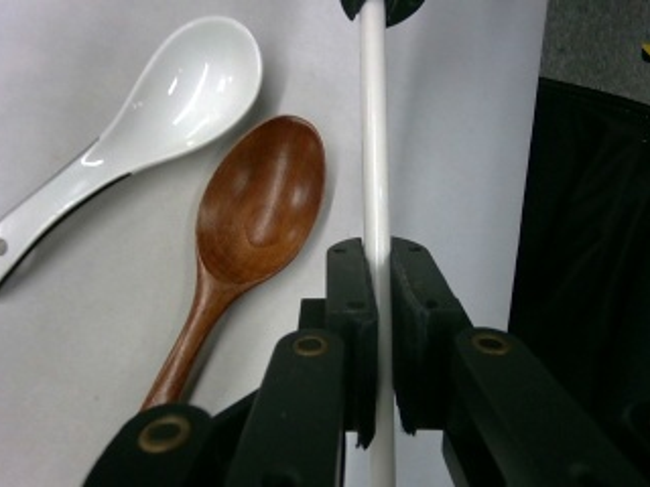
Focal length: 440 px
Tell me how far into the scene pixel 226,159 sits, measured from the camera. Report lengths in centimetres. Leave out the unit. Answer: 16.3
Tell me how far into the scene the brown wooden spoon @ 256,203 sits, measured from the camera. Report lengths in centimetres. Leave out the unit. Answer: 15.6
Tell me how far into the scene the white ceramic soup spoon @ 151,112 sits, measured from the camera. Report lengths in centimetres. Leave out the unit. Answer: 16.5
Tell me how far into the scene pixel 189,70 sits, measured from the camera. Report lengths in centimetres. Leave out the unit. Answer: 16.7
